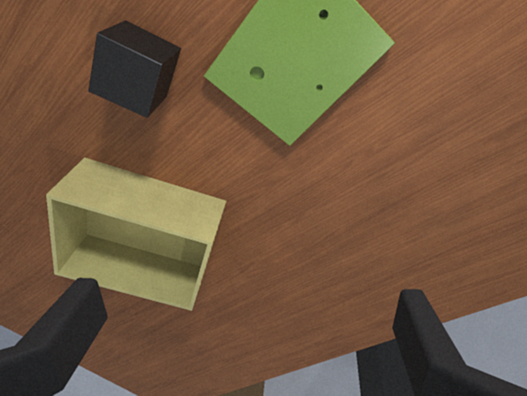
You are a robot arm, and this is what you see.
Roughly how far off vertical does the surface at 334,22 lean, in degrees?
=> About 90°
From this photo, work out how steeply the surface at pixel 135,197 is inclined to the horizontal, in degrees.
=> About 90°
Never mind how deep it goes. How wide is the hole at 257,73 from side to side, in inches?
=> About 0.5 inches
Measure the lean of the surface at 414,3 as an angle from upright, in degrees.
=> About 90°
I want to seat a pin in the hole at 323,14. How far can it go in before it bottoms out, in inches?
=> About 0.3 inches
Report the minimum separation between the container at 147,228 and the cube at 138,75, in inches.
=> About 3.7 inches
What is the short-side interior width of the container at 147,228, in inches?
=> About 4.1 inches
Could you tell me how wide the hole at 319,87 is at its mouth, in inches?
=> About 0.2 inches
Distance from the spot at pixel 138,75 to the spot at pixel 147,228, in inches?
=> About 7.9 inches
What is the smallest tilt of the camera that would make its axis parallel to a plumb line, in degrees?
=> About 38°
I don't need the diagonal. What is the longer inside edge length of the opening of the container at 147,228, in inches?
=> About 5.5 inches
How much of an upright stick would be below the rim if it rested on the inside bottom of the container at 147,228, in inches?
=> About 2.3 inches
